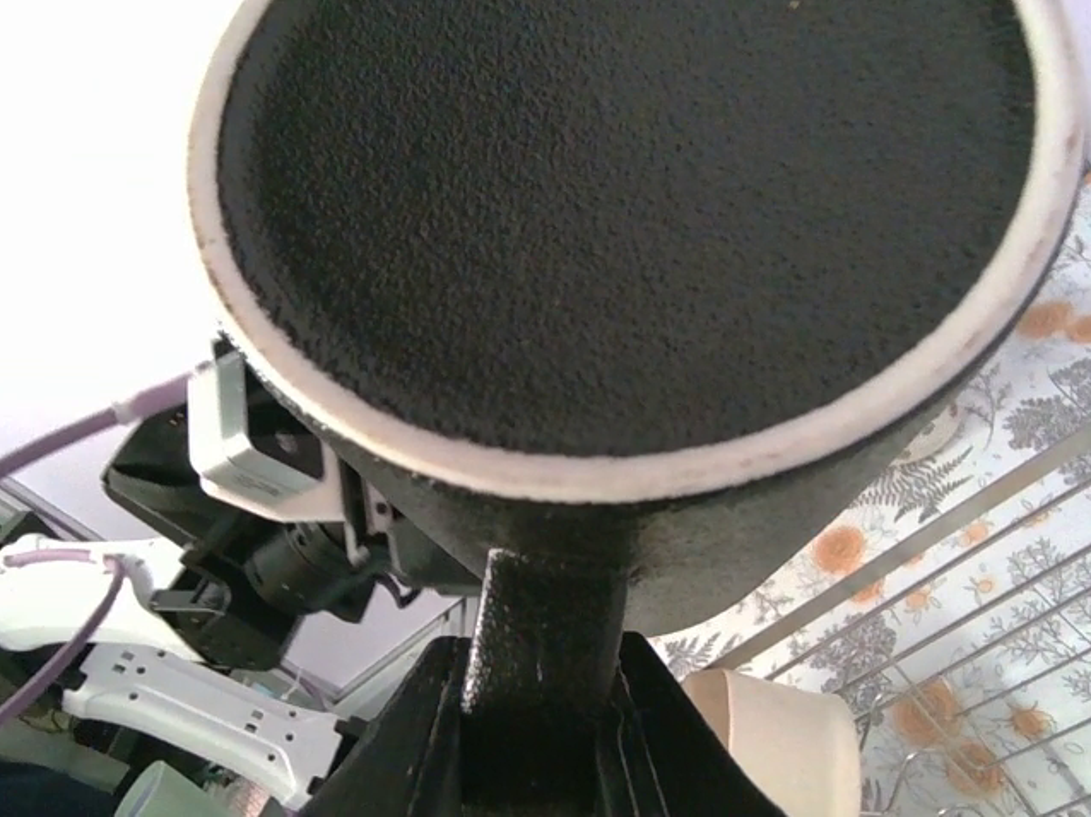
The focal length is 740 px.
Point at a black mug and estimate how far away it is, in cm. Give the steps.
Pixel: (631, 243)
Edges: (221, 315), (1016, 315)
Size in pixels = 1016 - 221 = 795 px
True size ≈ 6.2 cm
Depth = focal length * true size / size in pixels = 740 * 6.2 / 795 = 5.8 cm
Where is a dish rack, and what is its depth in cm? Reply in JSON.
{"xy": [1043, 706], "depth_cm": 38.8}
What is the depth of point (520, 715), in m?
0.069
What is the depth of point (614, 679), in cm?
7.1
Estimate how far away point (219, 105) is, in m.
0.068
